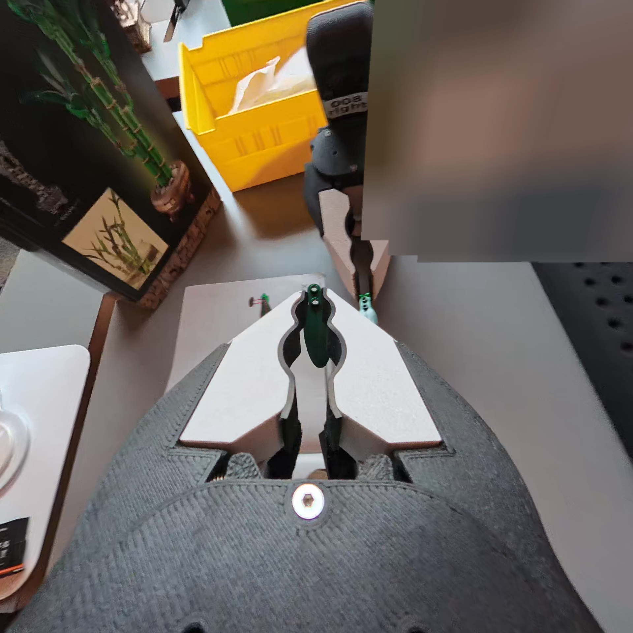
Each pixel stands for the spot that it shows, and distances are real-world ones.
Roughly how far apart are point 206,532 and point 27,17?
1.036 feet

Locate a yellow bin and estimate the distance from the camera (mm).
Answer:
(253, 113), 301 mm

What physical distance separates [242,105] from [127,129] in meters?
0.18

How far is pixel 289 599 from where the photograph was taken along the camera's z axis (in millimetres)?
39

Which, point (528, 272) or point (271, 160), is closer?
point (528, 272)

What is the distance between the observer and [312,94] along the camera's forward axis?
0.30 meters

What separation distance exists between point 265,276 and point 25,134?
8.47 inches

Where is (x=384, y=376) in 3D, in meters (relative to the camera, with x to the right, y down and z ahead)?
(0.021, 0.019, 0.082)

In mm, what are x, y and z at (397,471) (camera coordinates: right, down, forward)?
(19, 36, 61)

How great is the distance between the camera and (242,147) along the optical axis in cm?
33.3

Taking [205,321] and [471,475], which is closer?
[471,475]

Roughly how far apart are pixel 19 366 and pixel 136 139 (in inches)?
11.57

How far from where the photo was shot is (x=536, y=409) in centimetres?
23.7

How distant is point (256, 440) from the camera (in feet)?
0.22

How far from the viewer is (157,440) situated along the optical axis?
0.07 meters

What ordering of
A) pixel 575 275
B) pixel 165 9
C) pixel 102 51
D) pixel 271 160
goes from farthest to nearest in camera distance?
pixel 165 9 > pixel 271 160 > pixel 575 275 > pixel 102 51

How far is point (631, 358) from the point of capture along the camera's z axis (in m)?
0.23

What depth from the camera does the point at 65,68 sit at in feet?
0.64
